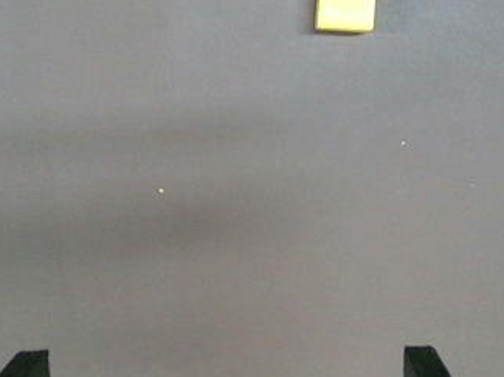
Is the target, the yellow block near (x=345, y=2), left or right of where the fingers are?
right

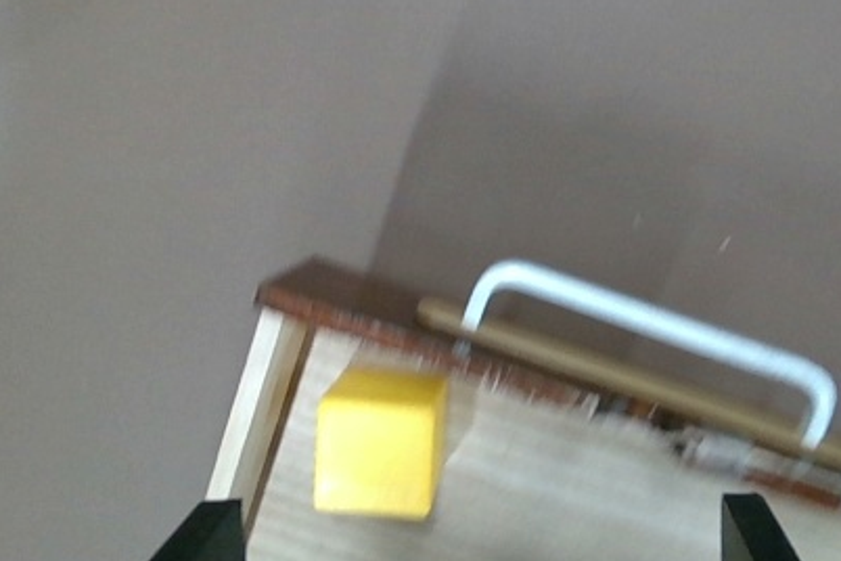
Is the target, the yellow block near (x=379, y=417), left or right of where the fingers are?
left

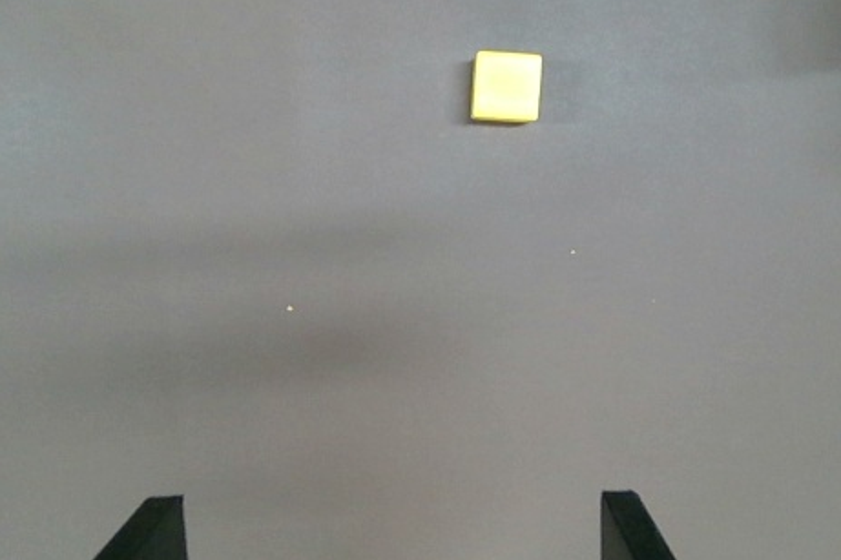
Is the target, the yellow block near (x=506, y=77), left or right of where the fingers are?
right

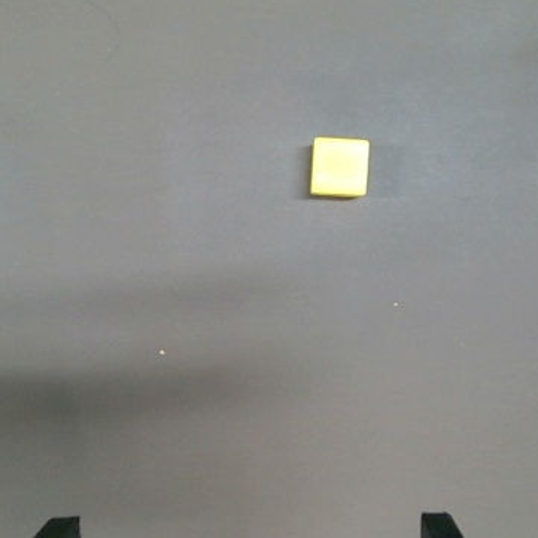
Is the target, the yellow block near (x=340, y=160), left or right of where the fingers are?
right

